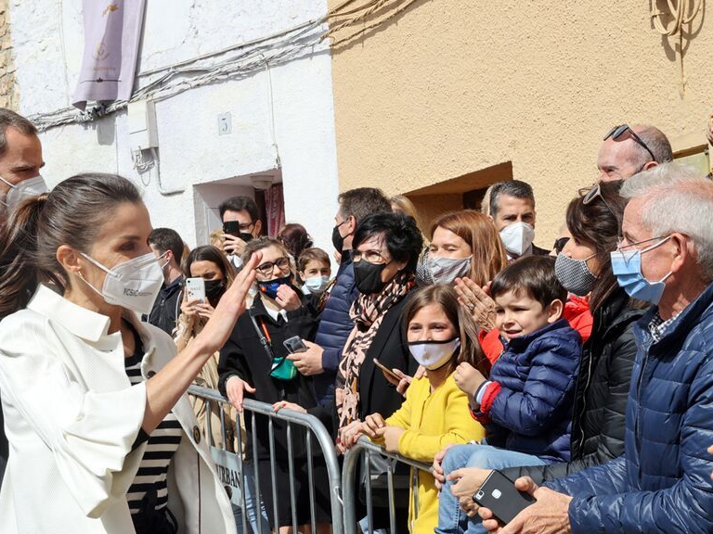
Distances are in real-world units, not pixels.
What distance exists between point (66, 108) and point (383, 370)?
9444mm

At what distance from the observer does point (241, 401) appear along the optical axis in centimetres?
511

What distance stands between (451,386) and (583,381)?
2.75 feet

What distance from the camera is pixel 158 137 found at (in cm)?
1173

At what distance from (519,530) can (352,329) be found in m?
2.24

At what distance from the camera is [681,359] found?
272 centimetres

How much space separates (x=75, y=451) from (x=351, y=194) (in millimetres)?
3820

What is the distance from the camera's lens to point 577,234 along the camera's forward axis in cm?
384

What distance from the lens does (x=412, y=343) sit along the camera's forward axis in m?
4.27

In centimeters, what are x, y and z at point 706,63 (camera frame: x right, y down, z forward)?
(210, -122, 620)

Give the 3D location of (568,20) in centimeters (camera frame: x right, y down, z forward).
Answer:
(148, -172, 721)

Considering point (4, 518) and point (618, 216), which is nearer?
point (4, 518)

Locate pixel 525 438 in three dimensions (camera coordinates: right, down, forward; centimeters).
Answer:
(61, 62, 375)

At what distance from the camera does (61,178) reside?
42.8 ft

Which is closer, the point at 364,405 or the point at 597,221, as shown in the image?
the point at 597,221

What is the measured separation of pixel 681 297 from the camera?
289cm

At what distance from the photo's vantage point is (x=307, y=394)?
563 cm

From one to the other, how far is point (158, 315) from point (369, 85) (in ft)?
10.4

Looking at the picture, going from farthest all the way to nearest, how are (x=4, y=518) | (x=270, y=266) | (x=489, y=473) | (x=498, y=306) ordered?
(x=270, y=266), (x=498, y=306), (x=489, y=473), (x=4, y=518)

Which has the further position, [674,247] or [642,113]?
[642,113]

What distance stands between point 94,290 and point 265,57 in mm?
7754

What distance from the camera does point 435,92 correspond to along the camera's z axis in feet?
28.2

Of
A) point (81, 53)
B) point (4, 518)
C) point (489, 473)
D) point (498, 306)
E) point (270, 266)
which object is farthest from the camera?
point (81, 53)
